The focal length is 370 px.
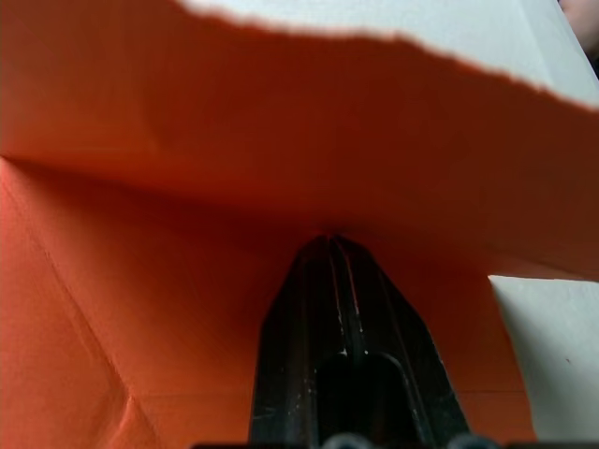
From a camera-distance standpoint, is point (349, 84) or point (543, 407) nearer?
point (349, 84)

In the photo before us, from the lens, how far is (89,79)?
2.84 inches

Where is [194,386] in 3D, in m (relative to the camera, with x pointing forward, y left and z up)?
(0.076, 0.022, -0.034)

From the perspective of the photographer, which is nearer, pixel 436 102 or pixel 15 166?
pixel 436 102

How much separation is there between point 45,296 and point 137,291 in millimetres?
18

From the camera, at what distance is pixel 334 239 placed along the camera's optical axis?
81 mm

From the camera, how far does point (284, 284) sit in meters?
0.075

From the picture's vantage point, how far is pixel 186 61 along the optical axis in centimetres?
6.5

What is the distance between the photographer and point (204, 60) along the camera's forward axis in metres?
0.064

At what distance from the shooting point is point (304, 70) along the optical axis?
59 mm

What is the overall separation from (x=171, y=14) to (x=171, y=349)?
0.063 meters

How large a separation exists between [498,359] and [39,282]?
124mm

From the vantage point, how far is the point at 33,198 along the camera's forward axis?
3.28 inches

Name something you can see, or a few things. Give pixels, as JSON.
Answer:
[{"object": "paper", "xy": [188, 187]}]

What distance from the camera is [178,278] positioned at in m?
0.084

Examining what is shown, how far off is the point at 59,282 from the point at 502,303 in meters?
0.127

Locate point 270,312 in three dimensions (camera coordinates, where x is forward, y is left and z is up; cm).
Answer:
(7.1, 0.6, -1.7)

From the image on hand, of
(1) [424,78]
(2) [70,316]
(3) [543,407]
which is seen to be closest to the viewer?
(1) [424,78]
